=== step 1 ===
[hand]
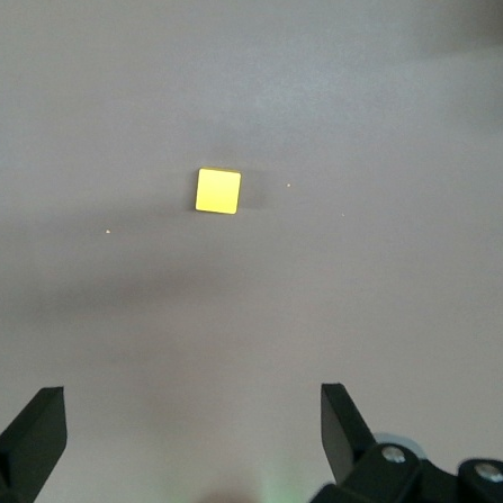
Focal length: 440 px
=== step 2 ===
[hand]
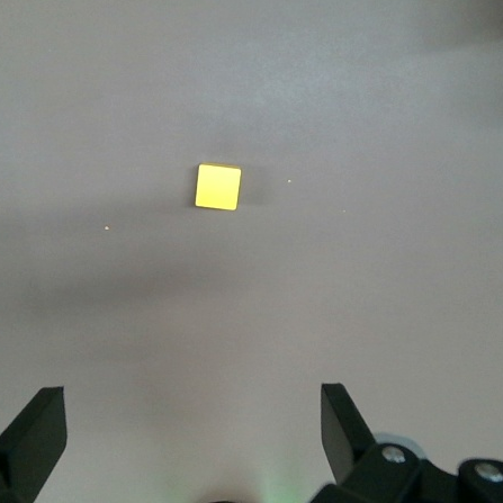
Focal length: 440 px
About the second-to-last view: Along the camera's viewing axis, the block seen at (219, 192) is 52.2 cm out.
